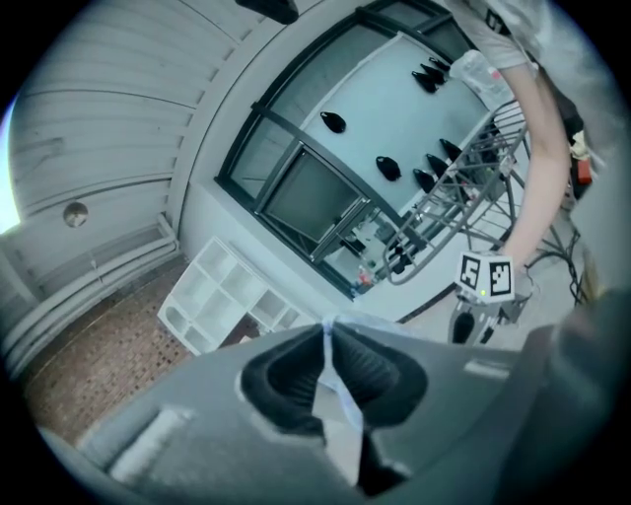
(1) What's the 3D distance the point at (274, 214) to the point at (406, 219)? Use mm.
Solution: 1363 mm
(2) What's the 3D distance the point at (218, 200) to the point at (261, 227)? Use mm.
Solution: 510 mm
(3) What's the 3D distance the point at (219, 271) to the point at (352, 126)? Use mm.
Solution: 1782 mm
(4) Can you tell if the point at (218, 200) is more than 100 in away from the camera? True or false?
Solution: False
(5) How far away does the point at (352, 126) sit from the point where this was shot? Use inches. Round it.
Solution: 43 in
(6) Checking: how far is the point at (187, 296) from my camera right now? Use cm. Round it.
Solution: 110 cm
